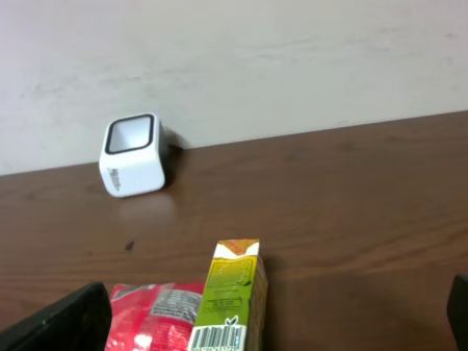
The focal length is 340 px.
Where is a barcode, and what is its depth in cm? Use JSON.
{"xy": [216, 339], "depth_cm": 21.5}
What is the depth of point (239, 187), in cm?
48.4
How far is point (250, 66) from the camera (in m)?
0.555
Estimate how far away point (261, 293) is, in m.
0.277
